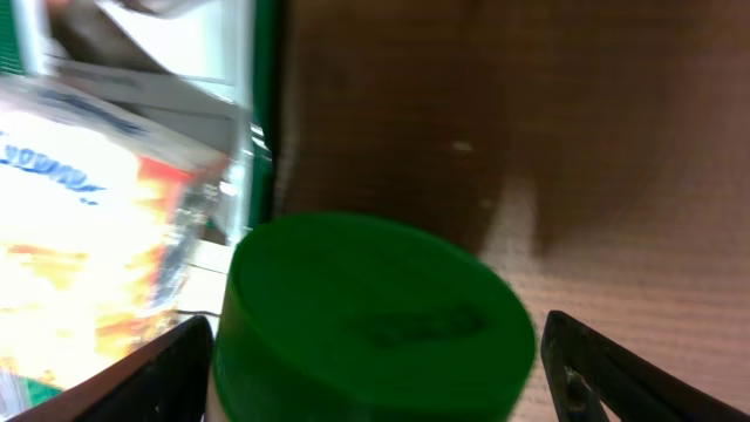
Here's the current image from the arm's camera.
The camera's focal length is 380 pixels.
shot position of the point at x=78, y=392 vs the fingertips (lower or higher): lower
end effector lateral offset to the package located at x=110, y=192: left by 5.6 cm
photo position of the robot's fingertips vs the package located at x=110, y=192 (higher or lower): lower
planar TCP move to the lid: right by 0.1 cm, up by 2.4 cm
